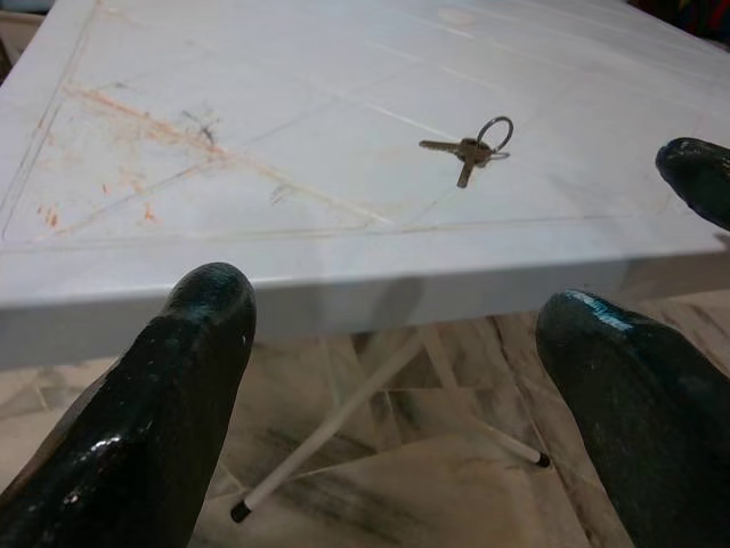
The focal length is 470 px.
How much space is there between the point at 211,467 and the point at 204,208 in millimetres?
174

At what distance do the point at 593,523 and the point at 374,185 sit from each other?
91.2 cm

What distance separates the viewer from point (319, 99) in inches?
12.78

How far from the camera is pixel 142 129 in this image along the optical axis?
0.268 meters

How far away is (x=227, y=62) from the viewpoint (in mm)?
347

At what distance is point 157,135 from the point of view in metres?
0.266

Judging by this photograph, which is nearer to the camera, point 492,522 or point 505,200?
point 505,200

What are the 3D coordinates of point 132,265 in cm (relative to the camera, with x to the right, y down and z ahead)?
(-10.3, -0.4, 19.8)

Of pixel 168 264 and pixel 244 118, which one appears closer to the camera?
pixel 168 264

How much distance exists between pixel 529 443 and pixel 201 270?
996 mm

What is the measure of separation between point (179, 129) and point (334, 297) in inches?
5.96

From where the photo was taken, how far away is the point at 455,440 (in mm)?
928

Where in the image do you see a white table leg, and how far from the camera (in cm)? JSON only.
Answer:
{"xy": [332, 427], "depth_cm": 79.9}

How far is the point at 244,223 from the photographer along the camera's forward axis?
0.226 meters

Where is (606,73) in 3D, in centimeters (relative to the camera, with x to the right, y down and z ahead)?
(23.3, -19.9, 45.7)

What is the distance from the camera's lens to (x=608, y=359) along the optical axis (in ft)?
0.255

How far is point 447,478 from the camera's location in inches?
34.54

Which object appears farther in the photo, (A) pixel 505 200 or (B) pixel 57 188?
(A) pixel 505 200
